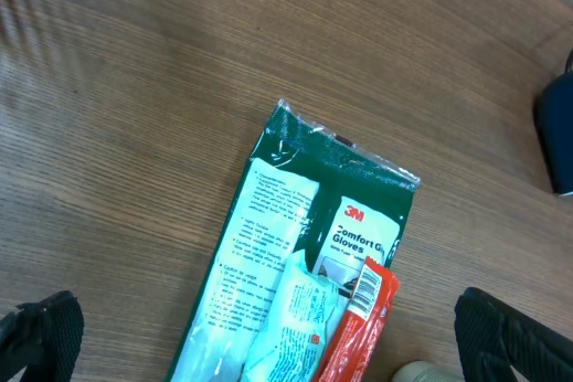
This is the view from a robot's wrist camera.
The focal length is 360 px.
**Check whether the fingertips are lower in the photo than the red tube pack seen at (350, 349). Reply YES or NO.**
NO.

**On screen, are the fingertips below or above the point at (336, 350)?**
Above.

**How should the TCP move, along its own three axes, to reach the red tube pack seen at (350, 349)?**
Right 4.9 centimeters, down 11.2 centimeters, forward 7.9 centimeters.

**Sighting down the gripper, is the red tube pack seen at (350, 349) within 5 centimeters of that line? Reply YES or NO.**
NO.

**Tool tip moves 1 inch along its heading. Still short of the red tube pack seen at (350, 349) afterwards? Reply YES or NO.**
YES.

